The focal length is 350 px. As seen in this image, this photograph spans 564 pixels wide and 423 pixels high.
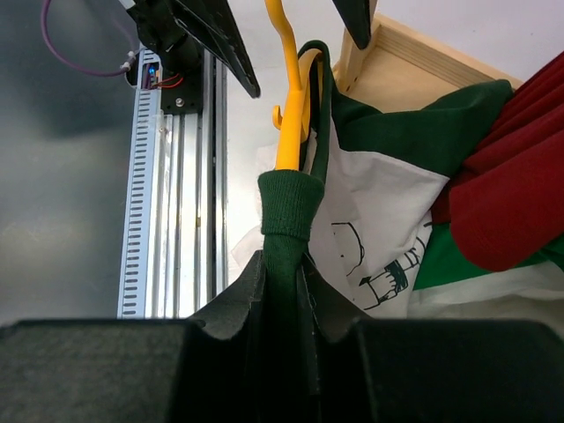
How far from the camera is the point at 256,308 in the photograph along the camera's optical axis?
86 millimetres

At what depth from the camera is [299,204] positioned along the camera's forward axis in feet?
0.407

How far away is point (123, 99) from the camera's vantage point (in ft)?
1.935

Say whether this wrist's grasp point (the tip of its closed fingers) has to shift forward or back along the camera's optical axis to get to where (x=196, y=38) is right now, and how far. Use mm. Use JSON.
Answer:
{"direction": "forward", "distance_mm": 85}

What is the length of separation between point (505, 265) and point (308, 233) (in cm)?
18.3

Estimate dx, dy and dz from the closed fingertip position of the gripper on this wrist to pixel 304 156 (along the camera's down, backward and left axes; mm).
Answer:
(-48, -22, -11)

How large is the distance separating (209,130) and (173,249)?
0.200 m

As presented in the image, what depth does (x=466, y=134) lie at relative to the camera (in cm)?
36.5

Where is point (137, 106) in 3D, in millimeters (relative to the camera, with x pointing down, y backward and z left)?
(-185, -581, 250)

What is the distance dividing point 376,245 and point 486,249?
0.147 m

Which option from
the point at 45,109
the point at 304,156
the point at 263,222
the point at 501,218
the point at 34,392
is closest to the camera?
the point at 34,392

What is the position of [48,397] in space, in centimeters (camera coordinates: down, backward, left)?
(1.6, -2.9, 2.0)

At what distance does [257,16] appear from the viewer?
62.3 cm

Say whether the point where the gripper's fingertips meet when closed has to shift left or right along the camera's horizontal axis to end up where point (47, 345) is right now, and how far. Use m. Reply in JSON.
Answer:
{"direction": "left", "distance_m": 0.021}

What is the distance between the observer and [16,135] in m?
0.585

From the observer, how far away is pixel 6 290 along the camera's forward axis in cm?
50.5

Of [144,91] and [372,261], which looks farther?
[144,91]

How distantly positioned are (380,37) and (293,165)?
513 millimetres

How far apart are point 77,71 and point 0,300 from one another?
40.4 centimetres

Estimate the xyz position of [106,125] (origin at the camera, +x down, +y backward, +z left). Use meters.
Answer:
(-0.151, -0.576, 0.302)

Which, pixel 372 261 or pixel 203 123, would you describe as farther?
pixel 203 123

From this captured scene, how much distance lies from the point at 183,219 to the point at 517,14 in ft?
2.141

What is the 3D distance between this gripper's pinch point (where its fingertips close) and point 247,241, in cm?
34.4

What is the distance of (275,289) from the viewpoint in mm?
116

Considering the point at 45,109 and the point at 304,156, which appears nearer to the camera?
the point at 304,156

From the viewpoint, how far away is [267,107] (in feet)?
1.843

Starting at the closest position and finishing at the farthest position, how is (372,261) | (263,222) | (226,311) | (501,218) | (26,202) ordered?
(226,311), (263,222), (501,218), (372,261), (26,202)
